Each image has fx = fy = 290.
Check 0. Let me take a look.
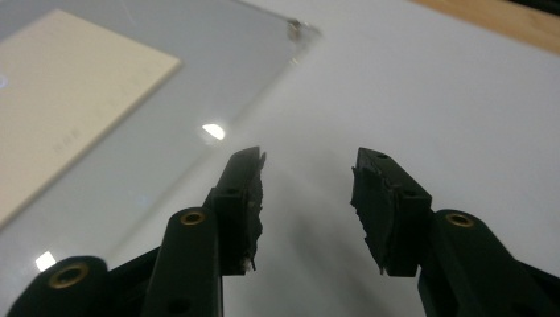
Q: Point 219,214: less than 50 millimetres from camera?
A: No
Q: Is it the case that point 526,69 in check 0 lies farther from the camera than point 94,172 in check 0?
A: Yes
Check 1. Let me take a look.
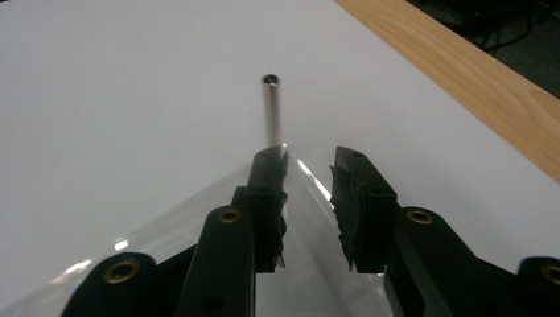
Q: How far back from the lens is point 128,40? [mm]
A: 231 millimetres
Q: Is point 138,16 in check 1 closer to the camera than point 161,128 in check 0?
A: No
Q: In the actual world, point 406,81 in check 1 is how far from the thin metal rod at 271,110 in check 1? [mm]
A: 95 millimetres
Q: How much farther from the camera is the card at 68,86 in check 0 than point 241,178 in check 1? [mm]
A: 35 millimetres
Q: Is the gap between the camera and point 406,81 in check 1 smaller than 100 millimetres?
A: No
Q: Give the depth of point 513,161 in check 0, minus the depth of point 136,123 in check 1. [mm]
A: -28 millimetres
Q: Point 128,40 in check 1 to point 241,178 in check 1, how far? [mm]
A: 165 millimetres
